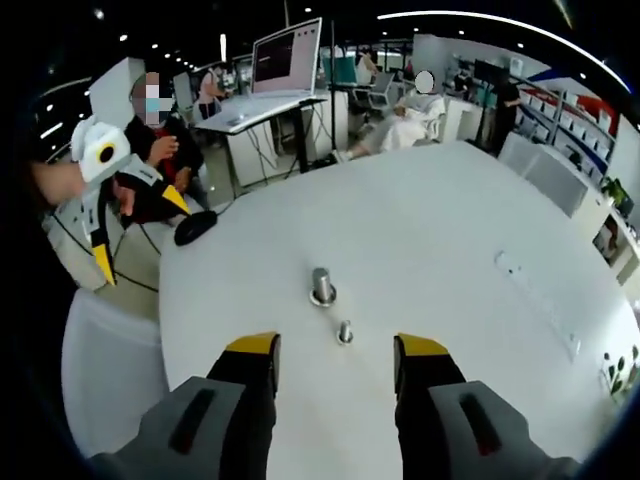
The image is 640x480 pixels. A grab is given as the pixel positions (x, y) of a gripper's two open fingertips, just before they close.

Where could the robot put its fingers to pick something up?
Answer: [[306, 290], [337, 282]]

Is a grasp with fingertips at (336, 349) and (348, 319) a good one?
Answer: Yes

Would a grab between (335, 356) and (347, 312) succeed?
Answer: Yes

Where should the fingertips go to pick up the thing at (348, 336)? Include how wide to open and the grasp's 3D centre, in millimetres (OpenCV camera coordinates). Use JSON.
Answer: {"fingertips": [[330, 334], [360, 336]], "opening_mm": 35, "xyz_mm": [21, 105, 228]}

